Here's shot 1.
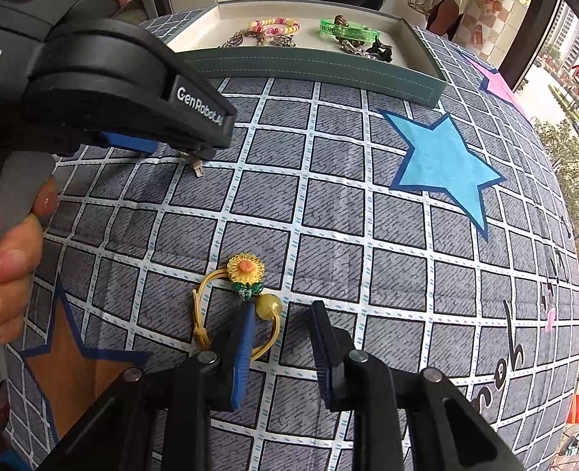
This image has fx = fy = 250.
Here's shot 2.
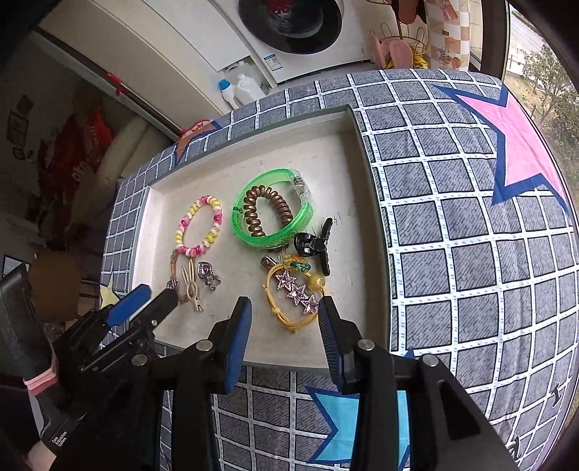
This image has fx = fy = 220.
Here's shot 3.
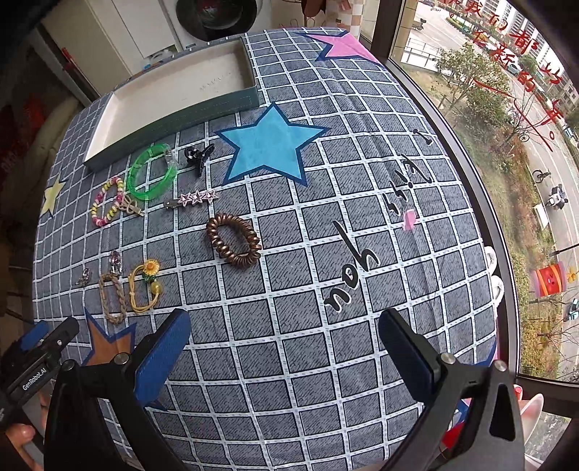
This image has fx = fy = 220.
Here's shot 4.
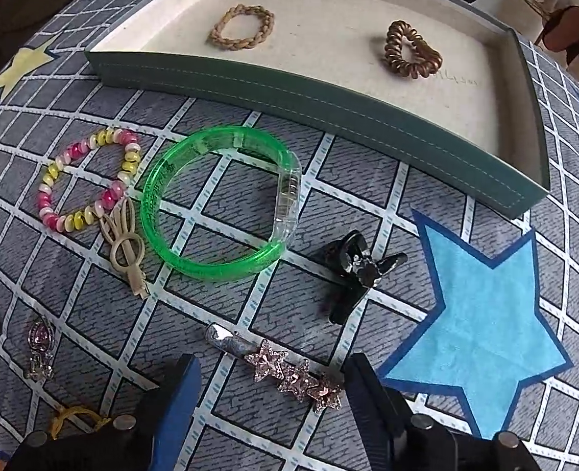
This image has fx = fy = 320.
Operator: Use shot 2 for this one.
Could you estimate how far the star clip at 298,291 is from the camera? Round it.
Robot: 7 inches
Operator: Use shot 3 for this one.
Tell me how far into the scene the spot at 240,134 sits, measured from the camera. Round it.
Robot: 10 inches
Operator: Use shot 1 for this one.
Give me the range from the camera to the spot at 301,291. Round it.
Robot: 5 inches
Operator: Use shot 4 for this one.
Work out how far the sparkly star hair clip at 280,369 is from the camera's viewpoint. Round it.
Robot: 5 inches
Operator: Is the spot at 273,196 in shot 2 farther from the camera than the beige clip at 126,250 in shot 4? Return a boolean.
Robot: True
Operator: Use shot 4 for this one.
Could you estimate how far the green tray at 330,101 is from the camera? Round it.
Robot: 6 inches
